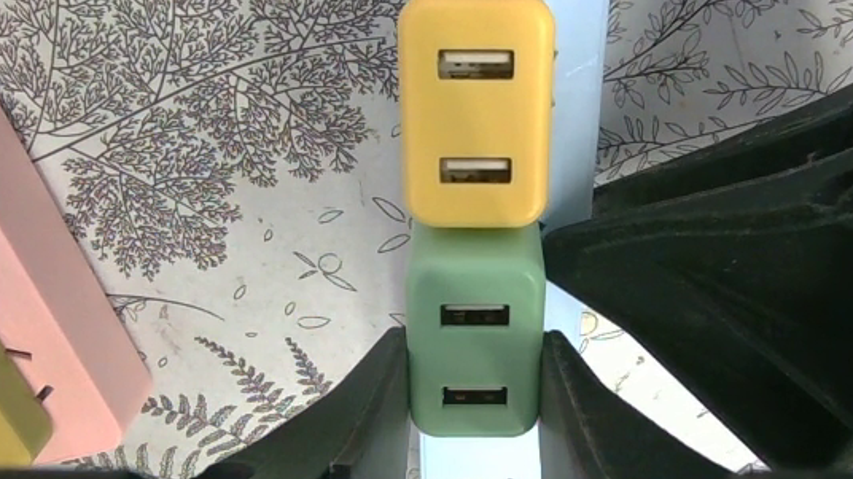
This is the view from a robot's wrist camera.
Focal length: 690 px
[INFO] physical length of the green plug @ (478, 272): 4.1cm
